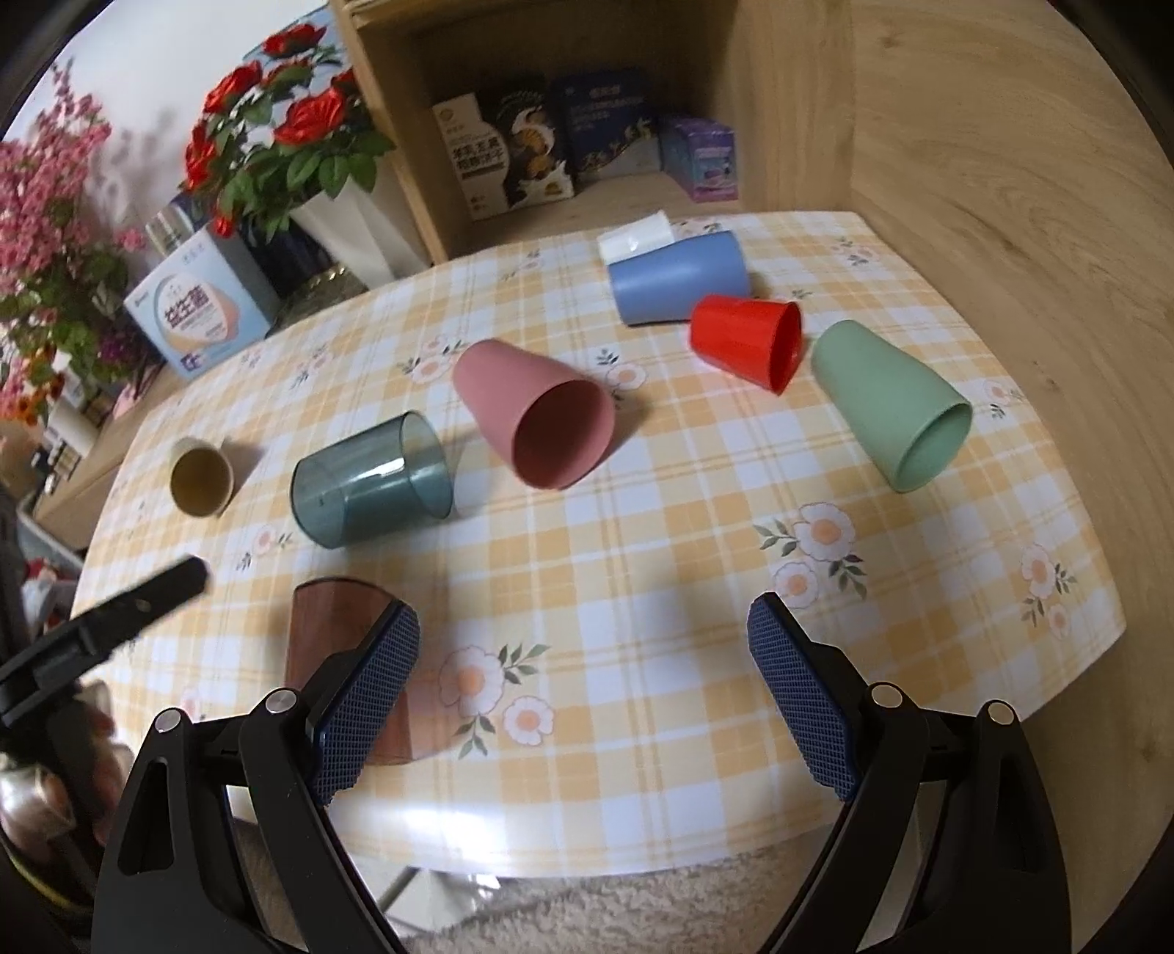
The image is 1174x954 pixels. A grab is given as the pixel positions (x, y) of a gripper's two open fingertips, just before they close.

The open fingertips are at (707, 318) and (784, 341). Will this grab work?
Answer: No

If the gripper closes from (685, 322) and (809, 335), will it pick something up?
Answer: Yes

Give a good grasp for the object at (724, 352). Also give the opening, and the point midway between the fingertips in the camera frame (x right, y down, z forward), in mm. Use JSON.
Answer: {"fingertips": [[684, 324], [808, 341]], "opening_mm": 90, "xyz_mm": [116, -109, 289]}

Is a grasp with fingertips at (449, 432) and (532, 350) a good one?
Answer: Yes

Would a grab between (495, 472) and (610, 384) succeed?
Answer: Yes

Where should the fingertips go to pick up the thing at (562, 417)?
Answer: [[468, 446], [585, 365]]

